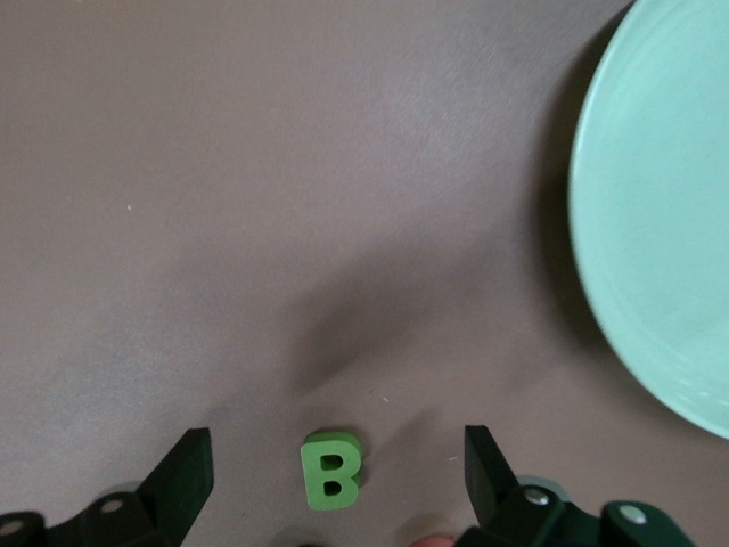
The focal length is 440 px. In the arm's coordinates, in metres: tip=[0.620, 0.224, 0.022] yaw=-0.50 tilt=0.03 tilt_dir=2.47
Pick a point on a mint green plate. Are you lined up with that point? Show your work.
Mint green plate: at (649, 185)
Spot straight below the gripper: (343, 407)
Gap right in the picture ~ 0.124 m
Gap up in the picture ~ 0.093 m
Picture right, in the arm's axes = (cos(yaw), sin(yaw)) = (cos(-0.50), sin(-0.50)) = (0.878, -0.479)
Picture up, in the arm's axes = (-sin(yaw), cos(yaw)) = (0.479, 0.878)
Move = gap right * picture right + gap up * picture up = 0.124 * (0.878, -0.479) + 0.093 * (0.479, 0.878) = (0.153, 0.022) m
Goal = tip + move = (0.620, 0.224) + (0.153, 0.022) = (0.773, 0.246) m
Distance to move = sqrt(0.153**2 + 0.022**2) = 0.155 m
Lined up (within 0.02 m)? 0.155 >= 0.02, so no
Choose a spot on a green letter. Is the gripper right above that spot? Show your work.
Green letter: at (330, 455)
Spot straight below the gripper: (343, 407)
Gap right in the picture ~ -0.005 m
Gap up in the picture ~ -0.021 m
Picture right, in the arm's axes = (cos(yaw), sin(yaw)) = (cos(-0.50), sin(-0.50)) = (0.878, -0.479)
Picture up, in the arm's axes = (-sin(yaw), cos(yaw)) = (0.479, 0.878)
Move = gap right * picture right + gap up * picture up = -0.005 * (0.878, -0.479) + (-0.021) * (0.479, 0.878) = (-0.014, -0.016) m
Goal = tip + move = (0.620, 0.224) + (-0.014, -0.016) = (0.606, 0.208) m
Distance to move = sqrt((-0.014)**2 + (-0.016)**2) = 0.021 m
Lined up (within 0.02 m)? 0.021 >= 0.02, so no
